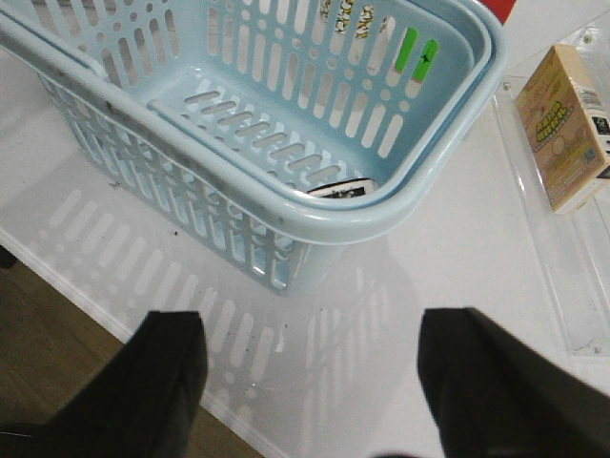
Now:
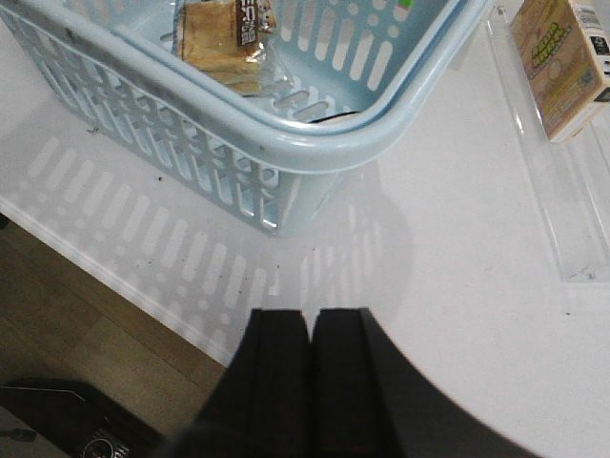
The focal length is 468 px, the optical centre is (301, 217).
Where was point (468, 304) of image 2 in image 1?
hidden
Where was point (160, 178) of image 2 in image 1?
[176, 233]
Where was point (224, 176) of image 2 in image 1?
[238, 235]
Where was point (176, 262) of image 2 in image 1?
hidden
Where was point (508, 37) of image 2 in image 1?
[513, 111]
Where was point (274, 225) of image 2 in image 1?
[283, 285]
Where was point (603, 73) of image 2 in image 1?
[605, 152]
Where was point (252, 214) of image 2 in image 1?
[262, 272]
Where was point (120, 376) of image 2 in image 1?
hidden
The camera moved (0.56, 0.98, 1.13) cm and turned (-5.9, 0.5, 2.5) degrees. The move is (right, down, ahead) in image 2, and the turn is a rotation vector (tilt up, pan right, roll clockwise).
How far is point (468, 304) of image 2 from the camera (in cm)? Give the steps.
Match in image 1: hidden, so can't triangulate
Estimated depth: about 38.3 cm
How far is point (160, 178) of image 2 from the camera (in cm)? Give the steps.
Match in image 1: (176, 233)
Lens distortion: small
Without the rotation = (176, 233) rotated by (5.9, -0.5, -2.5) degrees = (171, 190)
Shift in y = 190 - 178 = 12 px
Pixels from centre = 190 - 217 = -27 px
Depth = (focal length * move down - pixels from centre * move ahead) / shift = (468 * 0.98 - (-27) * 1.13) / 12 = (458.64 - (-30.51)) / 12 = 489.15 / 12 = 40.8 cm
